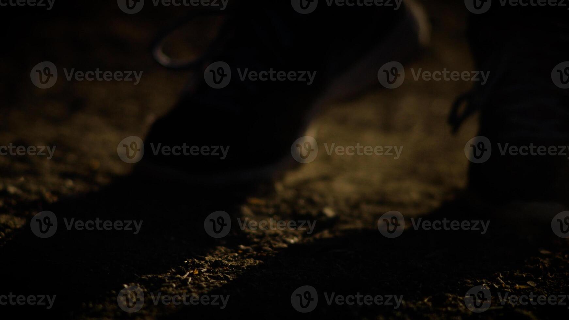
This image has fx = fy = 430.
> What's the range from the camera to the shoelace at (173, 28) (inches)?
about 10.6 in
